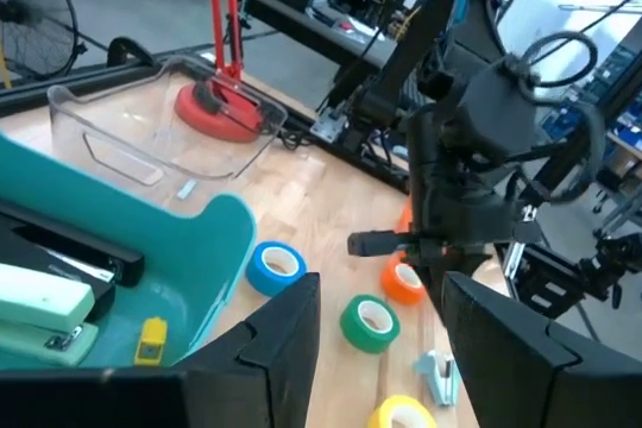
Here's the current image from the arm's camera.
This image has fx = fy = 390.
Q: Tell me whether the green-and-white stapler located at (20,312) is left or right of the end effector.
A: Left.
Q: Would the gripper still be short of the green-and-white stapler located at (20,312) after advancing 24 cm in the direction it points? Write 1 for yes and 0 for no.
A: 0
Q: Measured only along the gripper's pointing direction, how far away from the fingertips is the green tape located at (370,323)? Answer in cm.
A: About 25.2 cm.
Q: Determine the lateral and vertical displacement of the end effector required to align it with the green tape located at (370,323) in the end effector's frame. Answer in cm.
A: Right 1.7 cm, then down 19.2 cm.
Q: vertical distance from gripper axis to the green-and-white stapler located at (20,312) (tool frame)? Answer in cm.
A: Down 8.0 cm.
